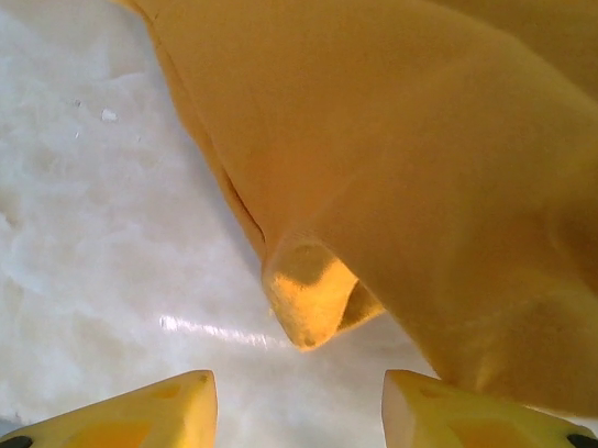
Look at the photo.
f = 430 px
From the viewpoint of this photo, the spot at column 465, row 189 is 9.3 cm away.
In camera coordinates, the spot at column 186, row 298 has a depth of 14.6 cm.
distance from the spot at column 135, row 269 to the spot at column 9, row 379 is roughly 7.6 cm
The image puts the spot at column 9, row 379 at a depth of 16.9 cm.
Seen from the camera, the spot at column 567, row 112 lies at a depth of 8.9 cm.
